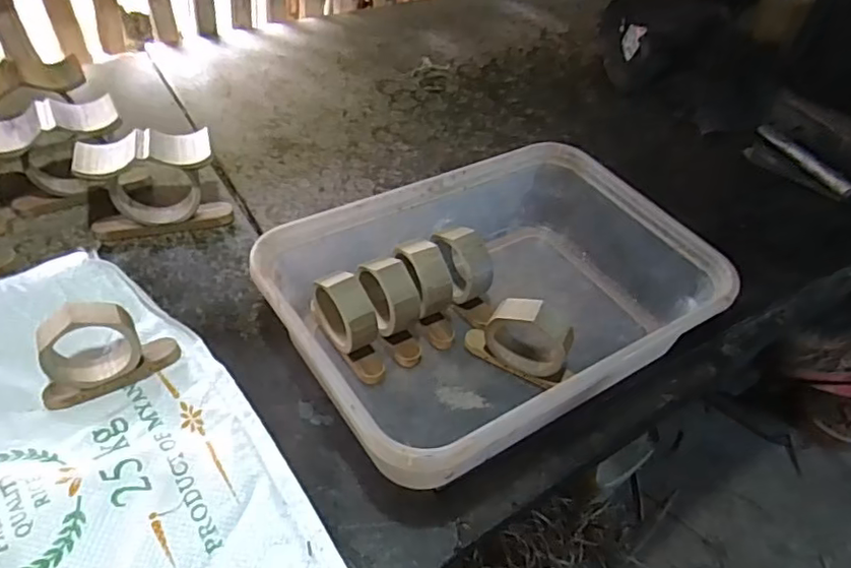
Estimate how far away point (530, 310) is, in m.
0.478
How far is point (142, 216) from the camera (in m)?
0.553
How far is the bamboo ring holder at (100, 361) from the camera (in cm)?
45.8
